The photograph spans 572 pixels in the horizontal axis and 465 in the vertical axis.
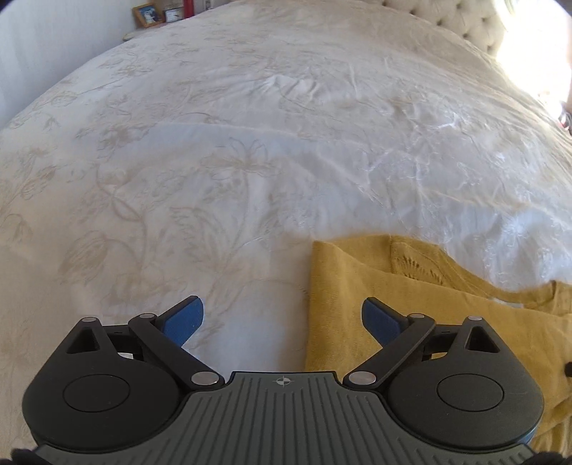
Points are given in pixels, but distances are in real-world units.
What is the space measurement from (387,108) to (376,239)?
25.4 cm

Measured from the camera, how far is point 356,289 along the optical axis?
0.590ft

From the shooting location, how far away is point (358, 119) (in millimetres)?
310

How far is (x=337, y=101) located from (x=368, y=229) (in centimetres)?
22.7

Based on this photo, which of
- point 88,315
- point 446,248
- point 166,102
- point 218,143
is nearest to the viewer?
point 88,315

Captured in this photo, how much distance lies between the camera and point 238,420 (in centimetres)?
4.7

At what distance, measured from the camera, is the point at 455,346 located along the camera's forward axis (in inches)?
2.64

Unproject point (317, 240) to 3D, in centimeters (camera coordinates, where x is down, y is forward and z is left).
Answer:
(0.1, 19.7, -2.6)

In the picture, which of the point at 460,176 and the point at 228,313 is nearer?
the point at 228,313

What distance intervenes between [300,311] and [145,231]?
0.438 ft

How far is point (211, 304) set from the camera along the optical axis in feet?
0.55

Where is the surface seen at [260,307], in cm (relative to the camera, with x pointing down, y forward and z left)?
(4.5, 17.1, 1.5)

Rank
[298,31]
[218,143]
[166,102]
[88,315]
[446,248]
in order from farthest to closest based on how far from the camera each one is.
[298,31] → [166,102] → [218,143] → [446,248] → [88,315]

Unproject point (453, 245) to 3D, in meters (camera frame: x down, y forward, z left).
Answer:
(0.005, 0.211, -0.158)

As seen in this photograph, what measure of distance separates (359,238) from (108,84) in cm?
50.7

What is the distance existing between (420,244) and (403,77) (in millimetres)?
469

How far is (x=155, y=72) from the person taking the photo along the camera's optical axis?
1.247 feet

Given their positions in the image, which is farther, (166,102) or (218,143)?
(166,102)

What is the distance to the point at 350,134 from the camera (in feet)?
0.94

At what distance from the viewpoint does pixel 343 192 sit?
230 millimetres

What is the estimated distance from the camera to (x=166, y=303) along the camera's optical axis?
16.4 cm

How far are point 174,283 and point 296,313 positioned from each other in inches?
3.39

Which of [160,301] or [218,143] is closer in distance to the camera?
[160,301]
